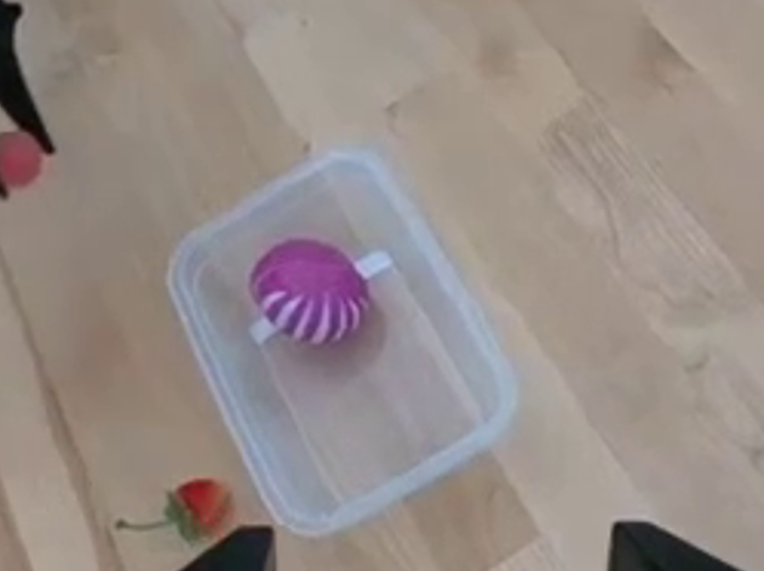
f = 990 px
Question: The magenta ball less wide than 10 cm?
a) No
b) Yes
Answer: b)

